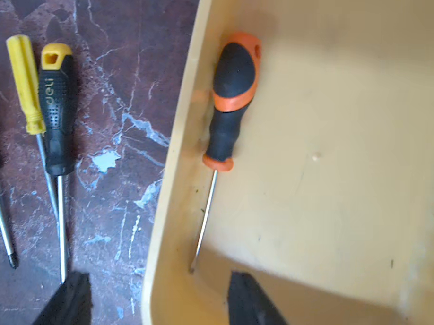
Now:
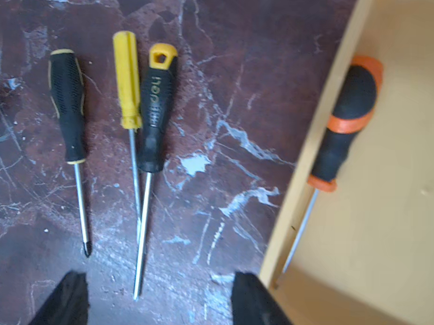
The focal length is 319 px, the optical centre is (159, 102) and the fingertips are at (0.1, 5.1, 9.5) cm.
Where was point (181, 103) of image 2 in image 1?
[86, 101]
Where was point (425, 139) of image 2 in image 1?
[311, 106]
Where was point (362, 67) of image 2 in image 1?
[237, 44]
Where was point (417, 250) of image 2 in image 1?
[315, 215]
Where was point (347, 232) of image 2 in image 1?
[250, 207]
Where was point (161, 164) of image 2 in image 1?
[70, 166]
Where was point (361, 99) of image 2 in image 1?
[240, 76]
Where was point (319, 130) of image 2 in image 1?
[185, 112]
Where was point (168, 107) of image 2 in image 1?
[68, 108]
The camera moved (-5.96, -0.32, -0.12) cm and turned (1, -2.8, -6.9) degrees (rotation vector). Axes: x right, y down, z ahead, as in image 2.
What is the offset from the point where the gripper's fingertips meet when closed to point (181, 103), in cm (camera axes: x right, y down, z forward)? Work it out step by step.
Same point in image 1: (86, 101)
Lens distortion: small
With the camera's turn undone = (86, 101) rotated by (-1, 2.8, 6.9) degrees = (103, 99)
Parallax in x = 103 - 181 = -78 px
Pixels from centre = 103 - 159 = -56 px
Depth = (focal length * move right - pixels from centre * move ahead) / parallax = (319 * (-5.96) - (-56) * (-0.12)) / (-78) = (-1901.24 - 6.72) / (-78) = -1907.96 / (-78) = 24.5 cm
Right of the camera = (x - centre x) * depth / focal length = (181 - 159) * 24.5 / 319 = 1.7 cm
Down from the camera = (y - centre y) * depth / focal length = (103 - 102) * 24.5 / 319 = 0.1 cm
Offset = (right, down, depth) - fingertips = (1.7, 0.1, 24.5) - (0.1, 5.1, 9.5) = (1.6, -5.0, 15.0) cm
Is that point where the fingertips would close? no
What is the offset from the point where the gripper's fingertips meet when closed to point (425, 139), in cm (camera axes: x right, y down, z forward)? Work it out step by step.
Same point in image 1: (311, 106)
Lens distortion: small
With the camera's turn undone = (311, 106) rotated by (-1, 2.8, 6.9) degrees = (329, 131)
Parallax in x = 329 - 425 = -96 px
Pixels from centre = 329 - 159 = 170 px
Depth = (focal length * move right - pixels from centre * move ahead) / parallax = (319 * (-5.96) - 170 * (-0.12)) / (-96) = (-1901.24 - (-20.4)) / (-96) = -1880.84 / (-96) = 19.6 cm
Right of the camera: about 16.5 cm
Down from the camera: about 2.1 cm
Offset = (right, down, depth) - fingertips = (16.5, 2.1, 19.6) - (0.1, 5.1, 9.5) = (16.4, -3.0, 10.1) cm
Is that point where the fingertips would close? no
